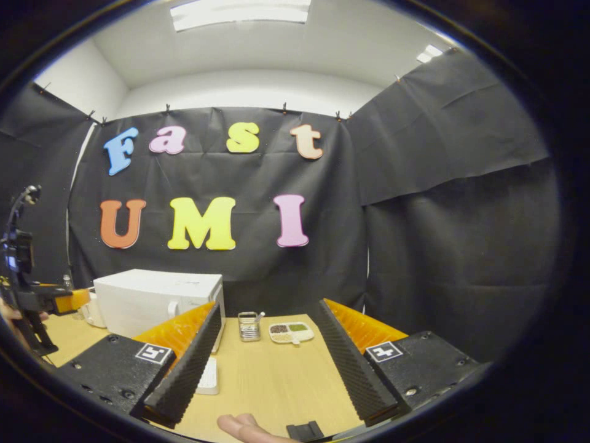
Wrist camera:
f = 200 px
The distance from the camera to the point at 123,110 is 83.0 cm.
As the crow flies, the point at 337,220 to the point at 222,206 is 63.0 cm.
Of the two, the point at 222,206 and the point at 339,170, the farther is the point at 339,170.
